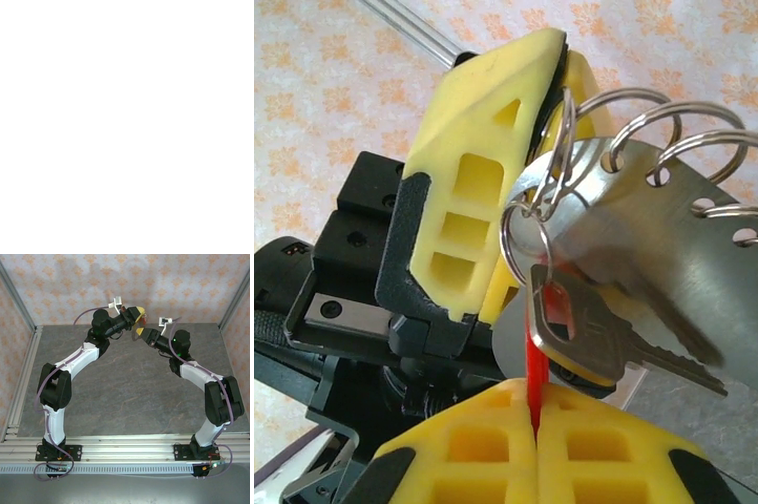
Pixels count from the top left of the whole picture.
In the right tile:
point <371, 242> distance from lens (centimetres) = 14
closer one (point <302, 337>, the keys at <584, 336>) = keys at <584, 336>
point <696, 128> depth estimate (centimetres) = 52
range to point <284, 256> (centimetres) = 20
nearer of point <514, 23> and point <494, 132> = point <494, 132>
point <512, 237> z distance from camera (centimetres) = 9
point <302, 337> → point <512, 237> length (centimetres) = 8
